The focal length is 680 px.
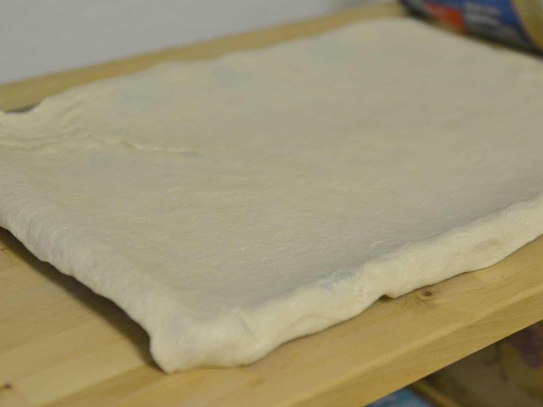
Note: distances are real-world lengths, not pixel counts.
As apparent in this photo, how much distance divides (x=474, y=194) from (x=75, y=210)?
413mm

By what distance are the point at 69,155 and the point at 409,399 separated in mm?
554

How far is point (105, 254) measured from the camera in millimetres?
561

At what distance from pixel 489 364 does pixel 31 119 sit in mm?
693

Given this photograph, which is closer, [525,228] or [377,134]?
[525,228]

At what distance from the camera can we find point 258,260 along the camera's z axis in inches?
23.6

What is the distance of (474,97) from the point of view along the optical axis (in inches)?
38.2

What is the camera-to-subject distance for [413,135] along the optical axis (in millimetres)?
857

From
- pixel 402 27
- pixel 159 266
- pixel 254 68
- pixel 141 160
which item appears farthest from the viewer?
pixel 402 27

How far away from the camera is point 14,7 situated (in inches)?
39.7

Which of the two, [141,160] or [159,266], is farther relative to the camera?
[141,160]

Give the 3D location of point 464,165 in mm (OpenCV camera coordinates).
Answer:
(222, -44, 787)

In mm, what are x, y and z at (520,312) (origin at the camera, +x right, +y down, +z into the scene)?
(223, 98, 610)

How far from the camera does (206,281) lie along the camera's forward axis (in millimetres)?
563

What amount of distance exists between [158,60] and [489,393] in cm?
71

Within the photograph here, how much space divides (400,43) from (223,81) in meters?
0.36

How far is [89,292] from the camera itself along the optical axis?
60 cm

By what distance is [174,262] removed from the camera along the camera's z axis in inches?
23.2

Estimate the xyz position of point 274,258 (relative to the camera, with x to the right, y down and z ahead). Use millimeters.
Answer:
(3, 49, 605)

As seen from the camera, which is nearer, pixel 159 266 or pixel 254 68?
pixel 159 266

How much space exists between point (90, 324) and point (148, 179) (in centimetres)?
21

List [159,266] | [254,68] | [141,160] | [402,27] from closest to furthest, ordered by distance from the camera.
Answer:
[159,266], [141,160], [254,68], [402,27]

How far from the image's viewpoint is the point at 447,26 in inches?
50.6
